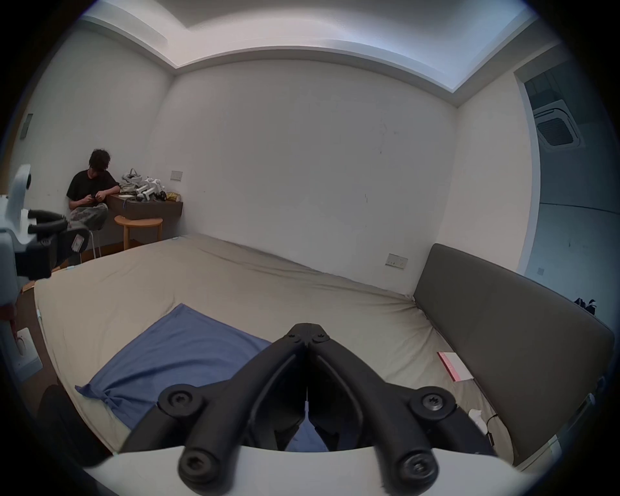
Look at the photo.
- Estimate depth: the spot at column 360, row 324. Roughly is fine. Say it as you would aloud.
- eighty-four centimetres
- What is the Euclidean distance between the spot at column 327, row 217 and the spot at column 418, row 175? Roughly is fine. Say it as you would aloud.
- eighty-two centimetres
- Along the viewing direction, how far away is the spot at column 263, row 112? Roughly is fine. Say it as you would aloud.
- one hundred twenty-five centimetres
